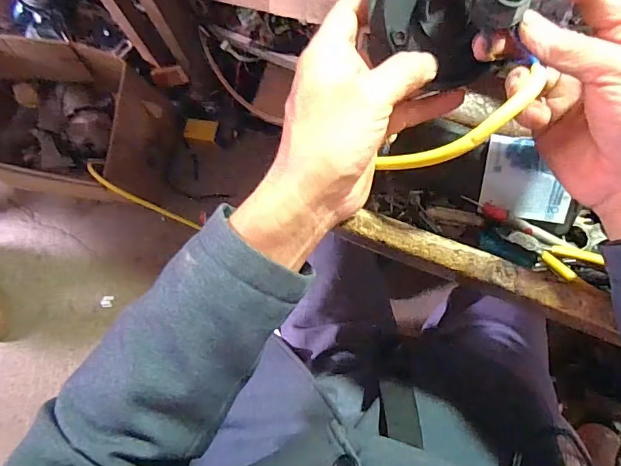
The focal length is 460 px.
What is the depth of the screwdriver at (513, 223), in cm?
38.5
